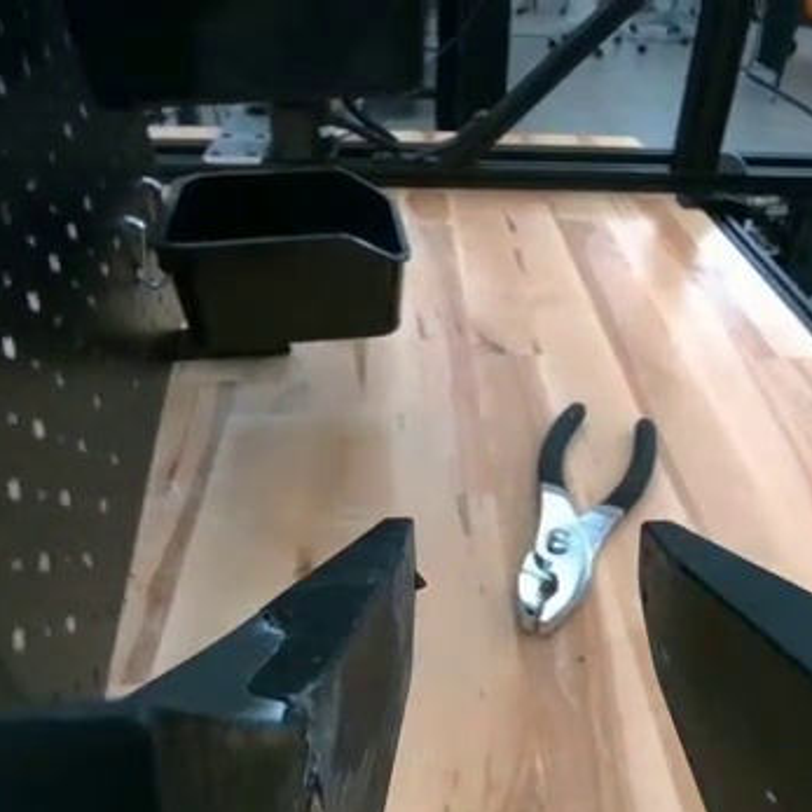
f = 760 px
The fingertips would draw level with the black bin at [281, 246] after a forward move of 9.0 inches.
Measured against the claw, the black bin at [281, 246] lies left.
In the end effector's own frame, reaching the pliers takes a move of 1.0 inches to the right, 4.0 inches down and 6.6 inches forward.
